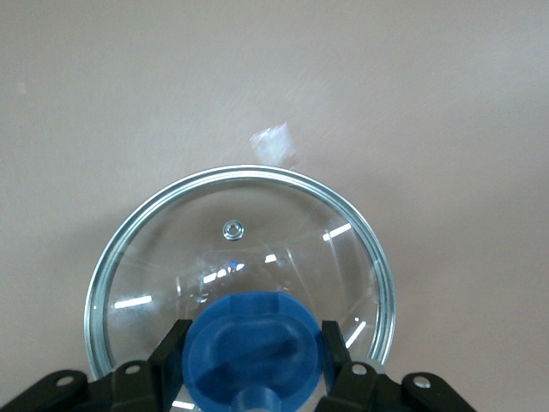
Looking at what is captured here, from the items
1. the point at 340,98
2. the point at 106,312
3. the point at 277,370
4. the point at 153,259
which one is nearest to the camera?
the point at 277,370

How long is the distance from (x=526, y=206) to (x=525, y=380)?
5.54 inches

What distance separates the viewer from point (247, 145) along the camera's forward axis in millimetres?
214

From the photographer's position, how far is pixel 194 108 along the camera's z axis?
0.679 ft

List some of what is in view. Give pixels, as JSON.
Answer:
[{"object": "glass", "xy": [171, 257]}]

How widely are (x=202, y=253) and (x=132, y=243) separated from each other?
0.131 ft

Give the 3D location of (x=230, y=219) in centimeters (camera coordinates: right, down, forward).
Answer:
(-2.8, 0.6, 19.7)

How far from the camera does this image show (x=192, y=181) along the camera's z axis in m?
0.19

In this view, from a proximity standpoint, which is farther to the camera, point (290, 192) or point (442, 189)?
point (442, 189)

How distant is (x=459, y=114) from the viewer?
0.762ft

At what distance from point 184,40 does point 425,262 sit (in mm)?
220

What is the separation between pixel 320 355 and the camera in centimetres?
13.7

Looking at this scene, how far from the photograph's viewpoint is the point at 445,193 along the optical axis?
0.24 meters

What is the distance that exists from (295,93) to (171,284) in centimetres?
14.2

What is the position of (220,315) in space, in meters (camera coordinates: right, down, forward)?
(-0.024, 0.044, 0.138)

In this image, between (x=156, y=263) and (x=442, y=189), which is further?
(x=442, y=189)

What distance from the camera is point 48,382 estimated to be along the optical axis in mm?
104

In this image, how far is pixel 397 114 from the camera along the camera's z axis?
0.23m
